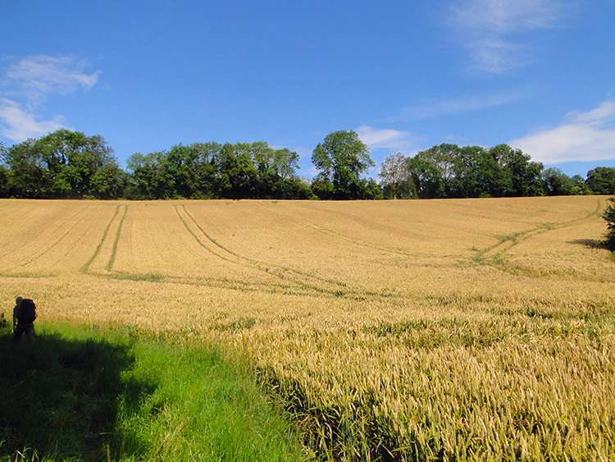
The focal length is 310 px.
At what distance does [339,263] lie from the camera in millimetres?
25266

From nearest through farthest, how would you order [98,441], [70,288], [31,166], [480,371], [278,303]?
[98,441], [480,371], [278,303], [70,288], [31,166]

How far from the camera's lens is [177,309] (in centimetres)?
1070

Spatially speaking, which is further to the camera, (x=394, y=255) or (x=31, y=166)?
(x=31, y=166)

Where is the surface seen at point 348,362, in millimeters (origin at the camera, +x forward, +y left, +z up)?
(4230, -557, -1764)

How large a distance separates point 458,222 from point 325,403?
47.9 metres

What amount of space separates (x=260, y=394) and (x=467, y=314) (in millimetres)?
6696

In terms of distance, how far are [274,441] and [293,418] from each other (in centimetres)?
56

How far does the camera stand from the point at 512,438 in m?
2.54

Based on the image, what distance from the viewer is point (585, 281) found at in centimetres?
1678

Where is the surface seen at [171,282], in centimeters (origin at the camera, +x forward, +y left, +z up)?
(2045, 882, -336)

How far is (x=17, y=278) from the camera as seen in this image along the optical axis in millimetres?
20969

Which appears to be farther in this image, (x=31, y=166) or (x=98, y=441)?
(x=31, y=166)

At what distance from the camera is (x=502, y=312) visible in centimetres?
948

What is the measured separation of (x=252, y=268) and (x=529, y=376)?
71.5 feet

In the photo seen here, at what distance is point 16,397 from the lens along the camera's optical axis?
3314 mm

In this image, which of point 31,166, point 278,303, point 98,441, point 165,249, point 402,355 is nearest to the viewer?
point 98,441

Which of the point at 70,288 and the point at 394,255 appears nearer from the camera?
the point at 70,288

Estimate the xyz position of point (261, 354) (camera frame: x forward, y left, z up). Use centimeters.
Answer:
(509, 74, -200)

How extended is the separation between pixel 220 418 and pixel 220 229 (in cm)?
4163

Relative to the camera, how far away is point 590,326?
6363mm

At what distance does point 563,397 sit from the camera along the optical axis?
3051 millimetres

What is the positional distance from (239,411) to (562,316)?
9092 millimetres
